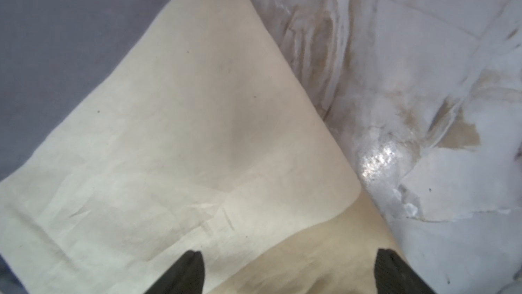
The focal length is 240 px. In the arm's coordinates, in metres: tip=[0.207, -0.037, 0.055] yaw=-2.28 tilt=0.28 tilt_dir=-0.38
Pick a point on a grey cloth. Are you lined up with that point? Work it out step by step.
Grey cloth: at (42, 15)
Spot straight below the gripper: (298, 215)
Offset right in the picture: about -0.120 m
Offset up in the picture: about 0.096 m
Picture right, in the arm's axes = (cos(yaw), sin(yaw)) = (cos(-2.28), sin(-2.28)) = (-0.651, -0.759)
Picture up, in the arm's axes = (-sin(yaw), cos(yaw)) = (0.759, -0.651)
Move = offset right * picture right + offset up * picture up = -0.120 * (-0.651, -0.759) + 0.096 * (0.759, -0.651) = (0.151, 0.029) m
Goal = tip + move = (0.207, -0.037) + (0.151, 0.029) = (0.358, -0.008) m
Distance to move = sqrt(0.151^2 + 0.029^2) = 0.154 m
Lined up (within 0.02 m)? 0.154 >= 0.02, so no
